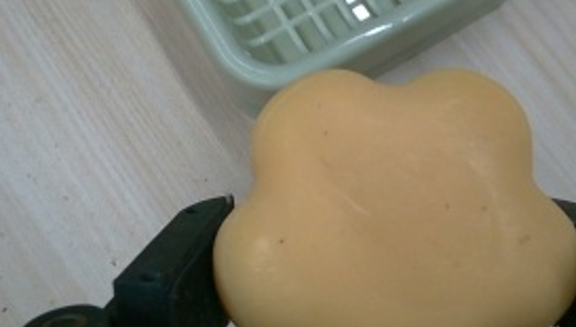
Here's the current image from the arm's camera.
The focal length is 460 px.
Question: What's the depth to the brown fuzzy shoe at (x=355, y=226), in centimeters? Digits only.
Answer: brown fuzzy shoe not found

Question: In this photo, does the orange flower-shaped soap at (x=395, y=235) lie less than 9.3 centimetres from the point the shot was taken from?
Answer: yes

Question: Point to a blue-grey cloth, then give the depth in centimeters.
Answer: blue-grey cloth not visible

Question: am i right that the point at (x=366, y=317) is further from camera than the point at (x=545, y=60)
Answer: no

